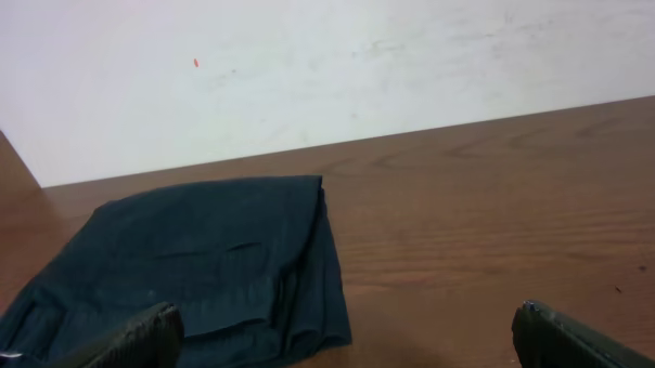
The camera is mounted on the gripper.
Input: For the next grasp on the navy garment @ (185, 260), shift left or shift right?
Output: left
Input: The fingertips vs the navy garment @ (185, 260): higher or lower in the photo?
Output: lower
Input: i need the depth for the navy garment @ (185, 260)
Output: about 307 mm
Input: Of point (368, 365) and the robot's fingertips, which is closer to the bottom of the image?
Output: point (368, 365)
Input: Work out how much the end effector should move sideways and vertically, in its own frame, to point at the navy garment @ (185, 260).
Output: 143 mm to the left and 114 mm down
